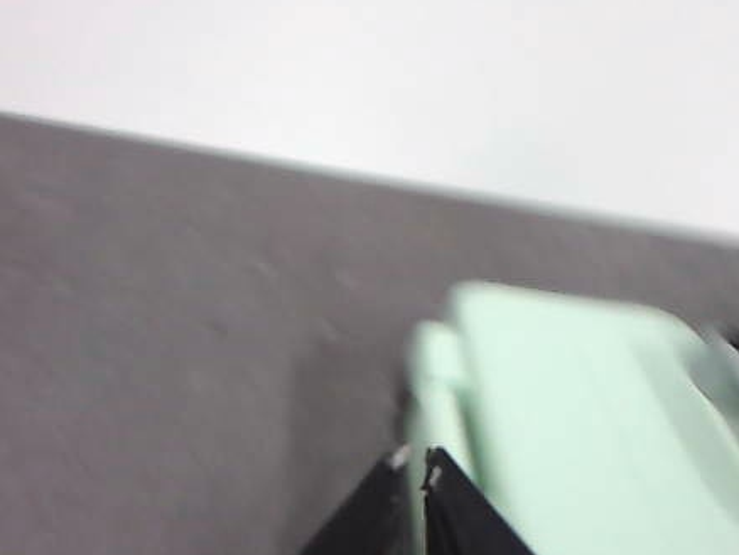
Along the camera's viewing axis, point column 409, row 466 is 40.8 cm out.
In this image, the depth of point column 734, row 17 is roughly 71.2 cm.
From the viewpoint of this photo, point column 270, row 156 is 76.6 cm away.
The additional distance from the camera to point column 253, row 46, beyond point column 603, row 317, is 24.0 cm.
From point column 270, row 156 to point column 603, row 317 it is 41.1 cm.
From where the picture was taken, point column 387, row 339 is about 55.6 cm away.
